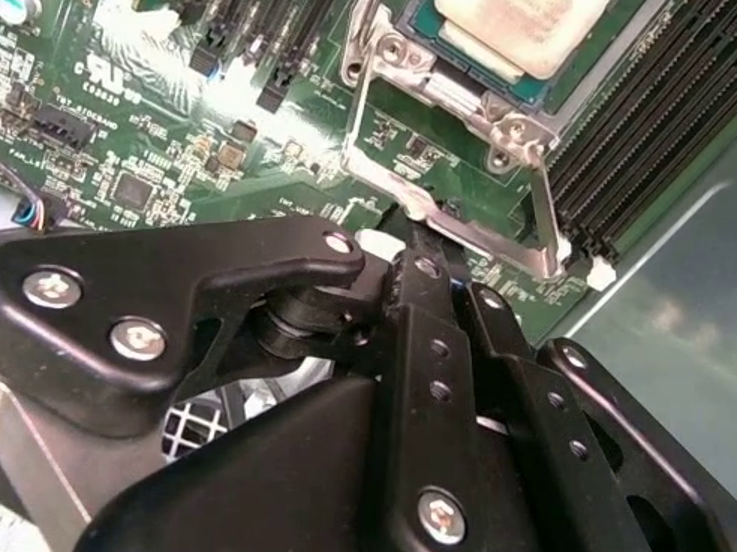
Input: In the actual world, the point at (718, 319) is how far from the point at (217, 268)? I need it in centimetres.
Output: Straight line: 15 cm.
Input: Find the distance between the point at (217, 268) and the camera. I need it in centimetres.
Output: About 9 cm from the camera.
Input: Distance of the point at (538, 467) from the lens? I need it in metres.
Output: Around 0.08 m.
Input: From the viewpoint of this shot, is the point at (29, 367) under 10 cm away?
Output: yes
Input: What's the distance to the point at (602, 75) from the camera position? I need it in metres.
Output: 0.18 m or so.
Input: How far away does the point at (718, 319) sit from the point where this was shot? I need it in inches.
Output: 7 in from the camera.
